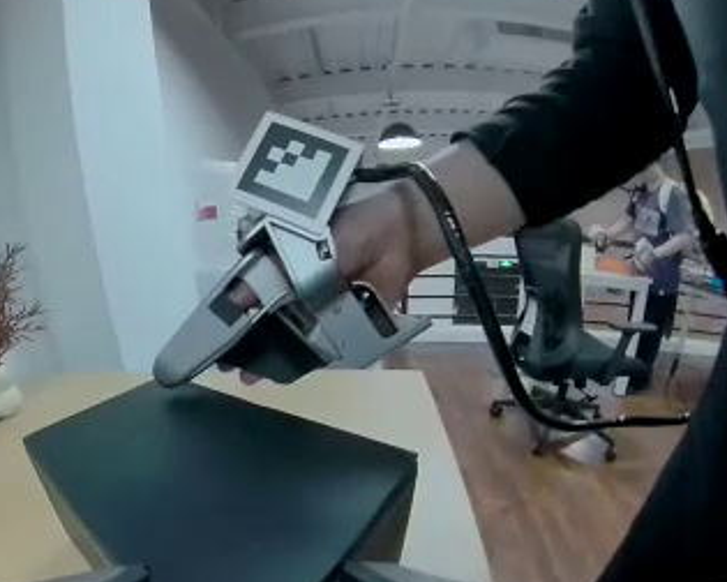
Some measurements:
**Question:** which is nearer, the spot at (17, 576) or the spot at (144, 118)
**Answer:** That would be the spot at (17, 576).

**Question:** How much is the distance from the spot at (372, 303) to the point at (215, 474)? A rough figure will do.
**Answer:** Around 150 millimetres.

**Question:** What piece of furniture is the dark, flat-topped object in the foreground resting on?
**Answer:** A light-coloured table

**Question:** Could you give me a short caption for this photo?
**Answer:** A hand wearing a metal gripper device reaches over a table in a bright, open room.

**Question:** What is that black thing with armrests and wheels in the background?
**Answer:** It is a black office chair.

